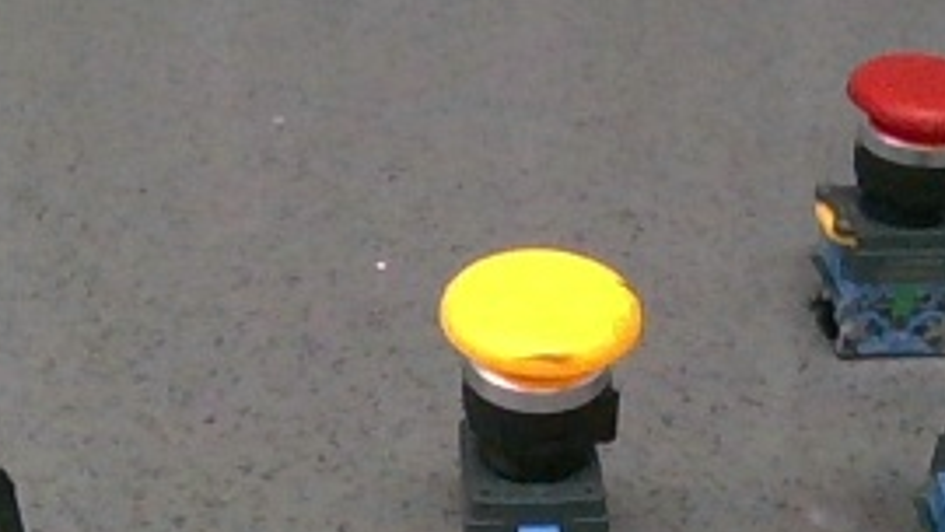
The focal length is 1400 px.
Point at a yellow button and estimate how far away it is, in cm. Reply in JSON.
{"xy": [537, 313], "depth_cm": 26.5}
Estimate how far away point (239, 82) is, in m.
0.540
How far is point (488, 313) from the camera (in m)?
0.265
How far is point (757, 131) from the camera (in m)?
0.500
